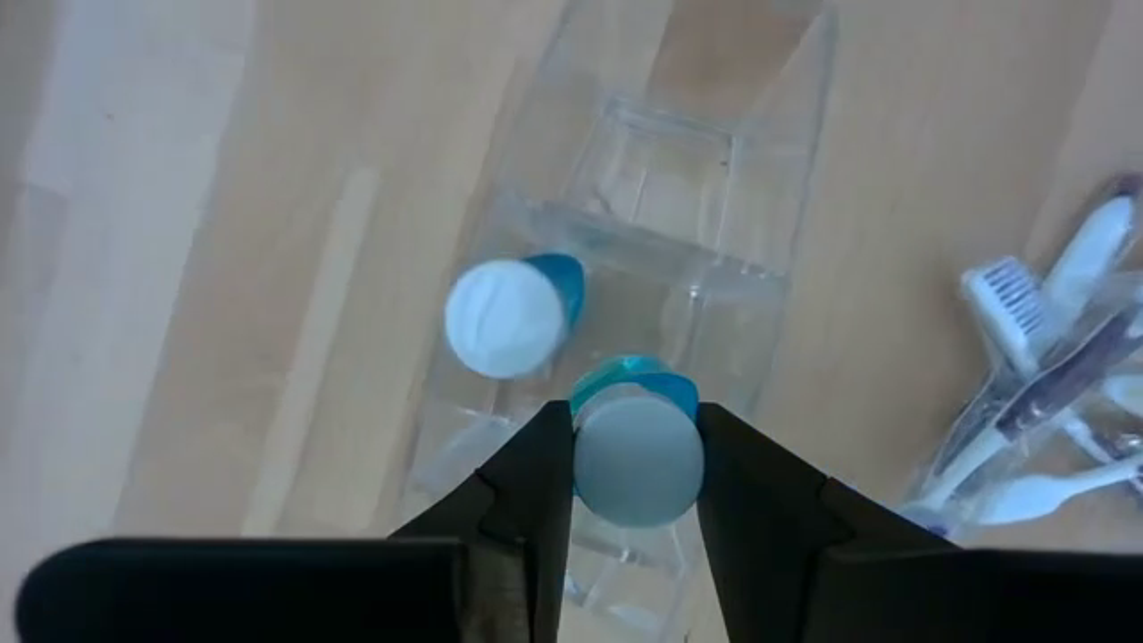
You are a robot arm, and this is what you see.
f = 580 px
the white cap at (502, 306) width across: 22 millimetres
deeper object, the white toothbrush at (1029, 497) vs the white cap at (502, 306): the white toothbrush
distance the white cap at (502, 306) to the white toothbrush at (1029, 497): 181 millimetres
